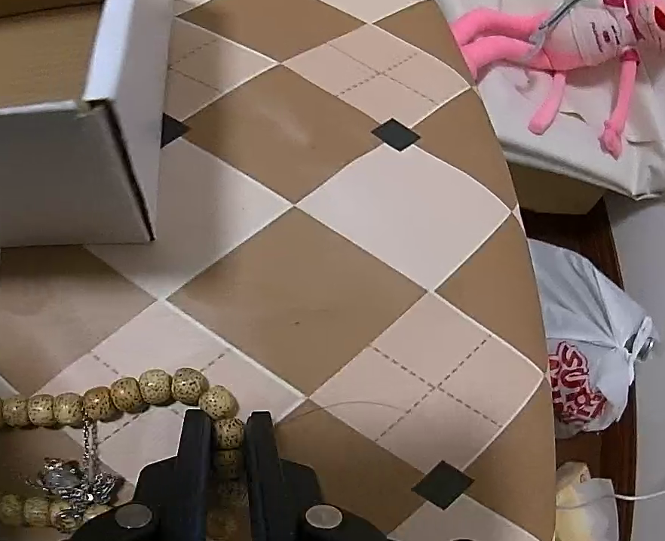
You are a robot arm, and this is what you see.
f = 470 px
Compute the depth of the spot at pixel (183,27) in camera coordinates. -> It's about 6.4 inches away.
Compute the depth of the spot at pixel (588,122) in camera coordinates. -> It's about 22.4 inches away.
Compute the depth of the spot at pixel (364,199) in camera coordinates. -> It's about 6.0 inches away.
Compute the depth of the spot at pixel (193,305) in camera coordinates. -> It's about 5.1 inches away.
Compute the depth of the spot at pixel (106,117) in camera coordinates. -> It's about 2.9 inches away.
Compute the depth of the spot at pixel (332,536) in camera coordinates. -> It's about 2.7 inches away.
